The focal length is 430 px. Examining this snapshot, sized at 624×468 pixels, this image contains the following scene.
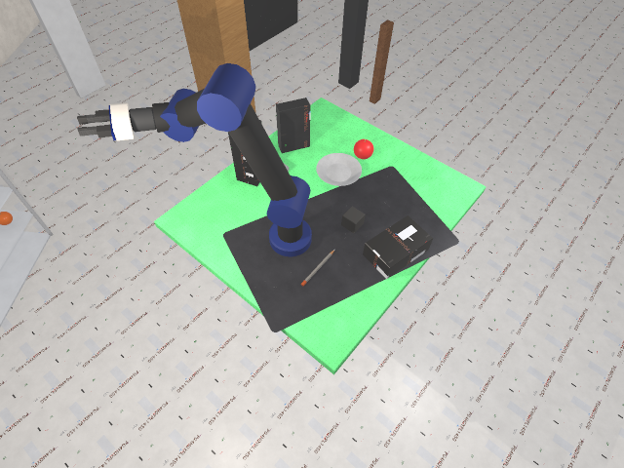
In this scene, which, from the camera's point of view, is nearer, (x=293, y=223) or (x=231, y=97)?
(x=231, y=97)

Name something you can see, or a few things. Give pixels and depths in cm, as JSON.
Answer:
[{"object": "box", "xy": [293, 125], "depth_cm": 135.7}, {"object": "plate", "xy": [338, 169], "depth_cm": 139.3}]

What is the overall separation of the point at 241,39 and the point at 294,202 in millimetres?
1697

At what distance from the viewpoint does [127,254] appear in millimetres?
2250

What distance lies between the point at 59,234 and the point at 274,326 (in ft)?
5.826

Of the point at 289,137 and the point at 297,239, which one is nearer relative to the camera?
the point at 297,239

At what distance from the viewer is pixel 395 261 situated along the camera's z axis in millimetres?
1128

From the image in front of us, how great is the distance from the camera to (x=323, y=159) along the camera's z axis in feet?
4.586

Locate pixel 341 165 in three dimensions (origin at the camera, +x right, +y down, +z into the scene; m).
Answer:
(0.096, -0.222, 1.403)

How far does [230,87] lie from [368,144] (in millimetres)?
649

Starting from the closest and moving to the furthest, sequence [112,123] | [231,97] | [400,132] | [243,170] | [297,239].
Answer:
1. [231,97]
2. [112,123]
3. [297,239]
4. [243,170]
5. [400,132]

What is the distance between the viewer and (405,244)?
45.68 inches

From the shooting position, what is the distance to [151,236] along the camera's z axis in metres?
2.321

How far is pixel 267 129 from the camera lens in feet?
9.286

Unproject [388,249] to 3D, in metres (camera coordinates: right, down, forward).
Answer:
(0.203, 0.040, 1.150)

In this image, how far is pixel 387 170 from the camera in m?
1.399

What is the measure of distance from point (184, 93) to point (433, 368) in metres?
1.535

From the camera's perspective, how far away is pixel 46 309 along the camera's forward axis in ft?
6.774
